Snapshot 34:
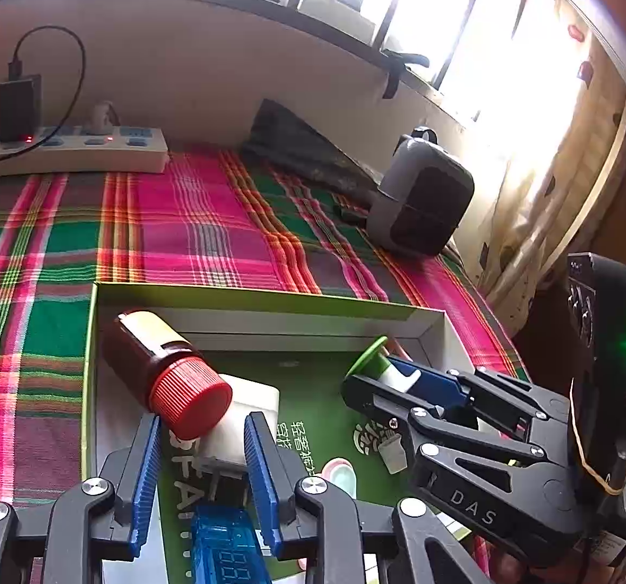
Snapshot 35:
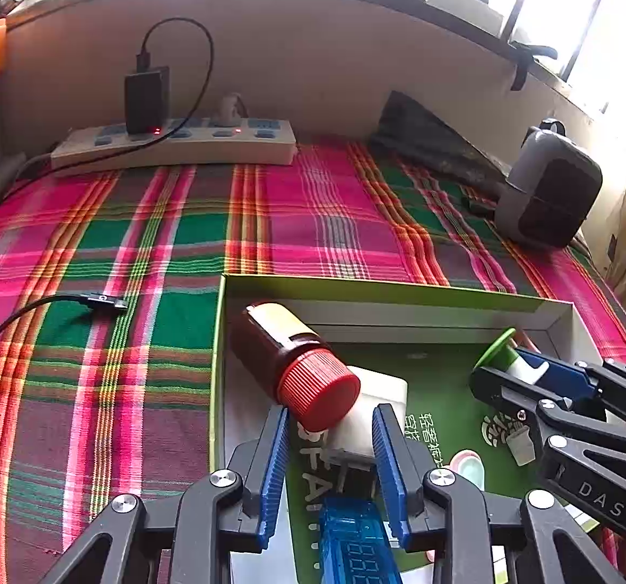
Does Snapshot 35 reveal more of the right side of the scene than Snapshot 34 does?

no

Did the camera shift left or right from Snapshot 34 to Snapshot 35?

left

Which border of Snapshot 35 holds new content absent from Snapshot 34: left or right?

left

